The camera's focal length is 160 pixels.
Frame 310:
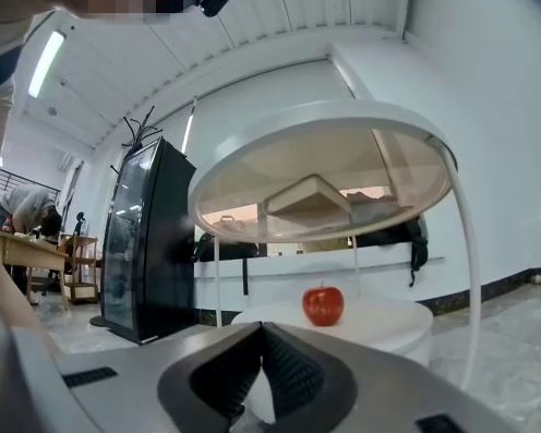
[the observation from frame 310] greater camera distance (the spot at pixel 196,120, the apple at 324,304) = spot at pixel 196,120
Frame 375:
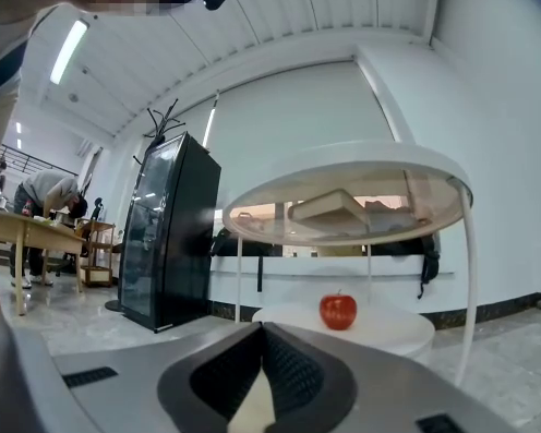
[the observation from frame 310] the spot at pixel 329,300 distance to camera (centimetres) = 25.5
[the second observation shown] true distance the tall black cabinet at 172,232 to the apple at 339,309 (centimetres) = 80.0
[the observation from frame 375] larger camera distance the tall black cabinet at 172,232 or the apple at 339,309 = tall black cabinet
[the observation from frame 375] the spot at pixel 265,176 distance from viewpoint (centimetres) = 21.2
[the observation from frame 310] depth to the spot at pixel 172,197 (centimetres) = 87.8
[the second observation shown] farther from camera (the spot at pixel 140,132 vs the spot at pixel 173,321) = spot at pixel 140,132
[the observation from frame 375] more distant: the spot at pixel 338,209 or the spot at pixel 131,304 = spot at pixel 131,304
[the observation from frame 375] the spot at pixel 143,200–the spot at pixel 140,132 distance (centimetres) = 295.6
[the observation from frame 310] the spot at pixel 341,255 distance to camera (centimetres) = 75.2
